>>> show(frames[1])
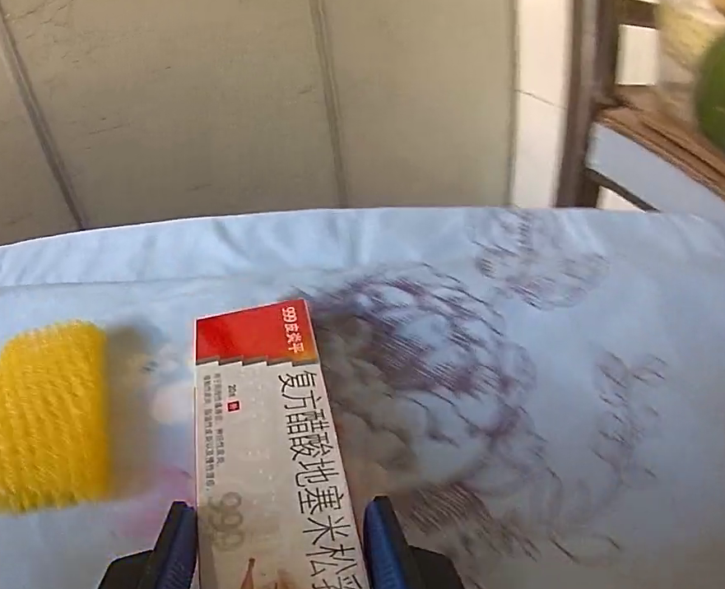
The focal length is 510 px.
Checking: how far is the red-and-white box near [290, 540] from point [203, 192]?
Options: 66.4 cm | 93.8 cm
66.4 cm
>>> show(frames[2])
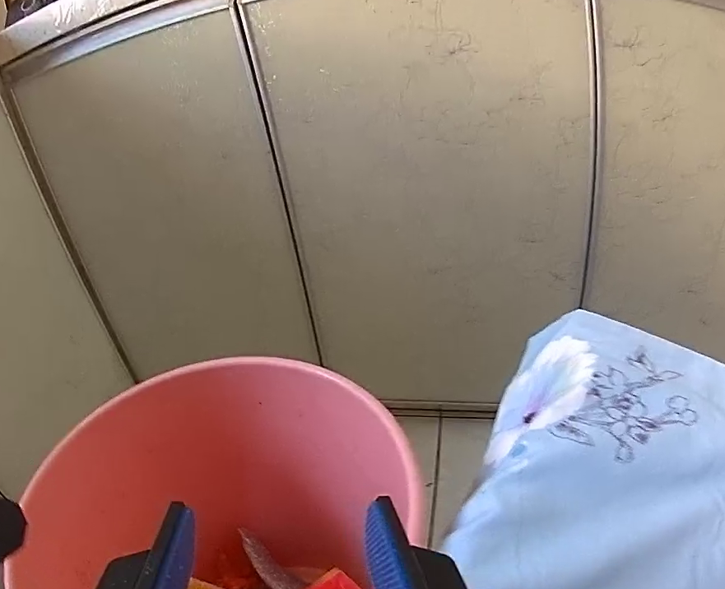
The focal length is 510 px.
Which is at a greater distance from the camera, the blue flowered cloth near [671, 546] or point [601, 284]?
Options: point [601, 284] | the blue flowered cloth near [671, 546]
point [601, 284]
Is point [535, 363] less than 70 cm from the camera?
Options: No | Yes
Yes
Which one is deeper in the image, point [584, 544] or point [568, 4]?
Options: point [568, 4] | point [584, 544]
point [568, 4]
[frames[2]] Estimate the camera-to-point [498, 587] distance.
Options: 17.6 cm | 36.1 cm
17.6 cm
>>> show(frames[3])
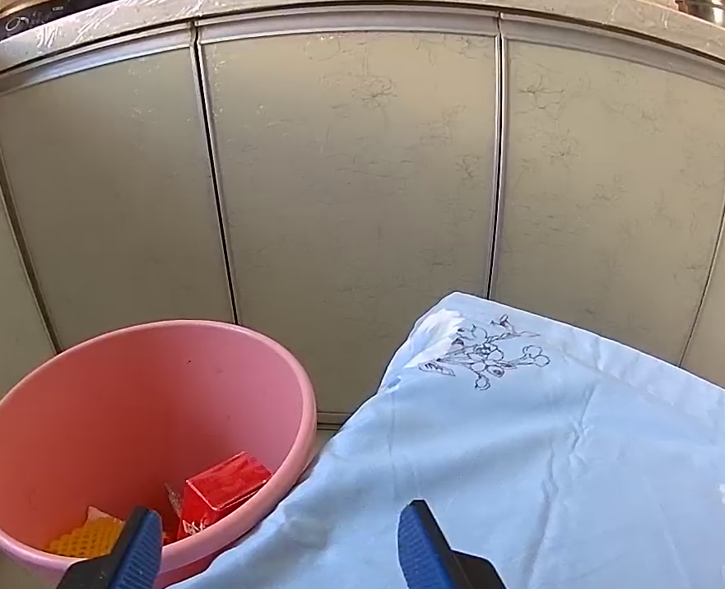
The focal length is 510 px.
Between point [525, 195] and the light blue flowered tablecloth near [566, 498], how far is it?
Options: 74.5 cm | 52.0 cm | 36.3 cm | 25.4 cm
52.0 cm
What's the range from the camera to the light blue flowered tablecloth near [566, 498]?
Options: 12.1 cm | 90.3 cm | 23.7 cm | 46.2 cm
23.7 cm
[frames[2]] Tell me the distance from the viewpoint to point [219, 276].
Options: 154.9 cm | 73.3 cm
73.3 cm
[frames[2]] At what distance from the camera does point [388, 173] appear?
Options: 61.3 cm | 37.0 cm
61.3 cm
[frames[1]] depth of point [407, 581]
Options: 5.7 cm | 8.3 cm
8.3 cm
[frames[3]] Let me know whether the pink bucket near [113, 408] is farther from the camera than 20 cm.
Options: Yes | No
Yes
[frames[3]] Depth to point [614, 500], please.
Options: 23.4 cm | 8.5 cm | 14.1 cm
23.4 cm
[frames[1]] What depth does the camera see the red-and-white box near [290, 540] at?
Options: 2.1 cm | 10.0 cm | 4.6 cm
10.0 cm
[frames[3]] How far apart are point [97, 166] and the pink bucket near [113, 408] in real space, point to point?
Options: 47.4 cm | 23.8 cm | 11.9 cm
47.4 cm
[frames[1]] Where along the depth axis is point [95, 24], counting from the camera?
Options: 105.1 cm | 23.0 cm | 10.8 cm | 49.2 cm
49.2 cm
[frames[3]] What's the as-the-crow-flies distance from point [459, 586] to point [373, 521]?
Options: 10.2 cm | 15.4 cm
15.4 cm
